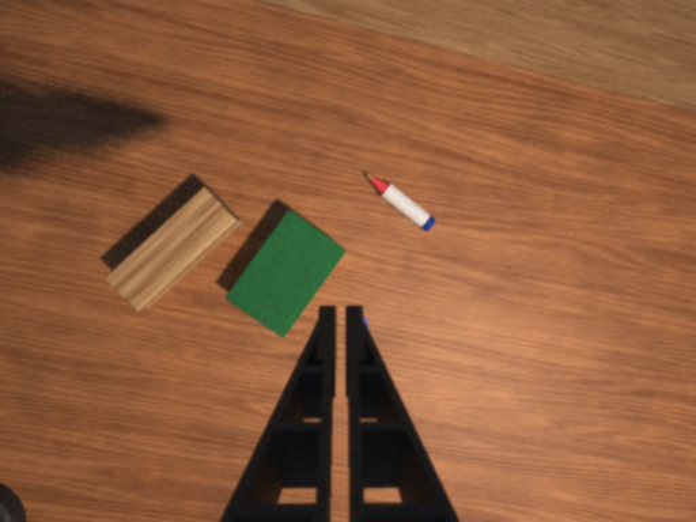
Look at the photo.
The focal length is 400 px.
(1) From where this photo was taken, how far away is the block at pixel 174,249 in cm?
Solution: 36.2 cm
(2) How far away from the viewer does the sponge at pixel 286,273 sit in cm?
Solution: 38.1 cm
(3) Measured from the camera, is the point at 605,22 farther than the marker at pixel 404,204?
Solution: yes
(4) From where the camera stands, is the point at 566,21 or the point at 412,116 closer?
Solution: the point at 412,116
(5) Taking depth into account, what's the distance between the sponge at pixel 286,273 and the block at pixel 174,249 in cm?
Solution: 10.4 cm
